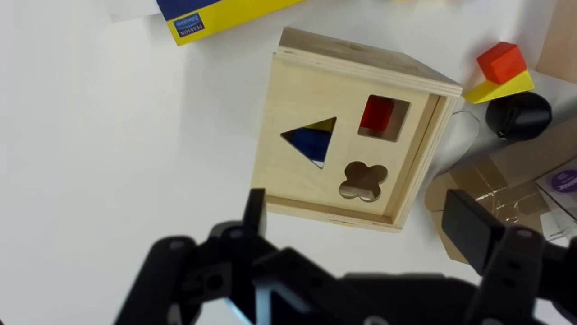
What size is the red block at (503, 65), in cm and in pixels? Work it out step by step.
True size ≈ 3.9 cm
Endpoints: (492, 47), (512, 78)
Apparent size = √((512 − 492)² + (78 − 47)²) = 37 px
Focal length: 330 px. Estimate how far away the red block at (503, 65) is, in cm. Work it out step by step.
Depth = focal length × true size / apparent size = 330 × 3.9 / 37 = 34.8 cm
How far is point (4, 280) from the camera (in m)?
0.528
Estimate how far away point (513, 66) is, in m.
0.349
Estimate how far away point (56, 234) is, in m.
0.486
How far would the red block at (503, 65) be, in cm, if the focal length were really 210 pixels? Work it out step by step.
Depth = focal length × true size / apparent size = 210 × 3.9 / 37 = 22.1 cm
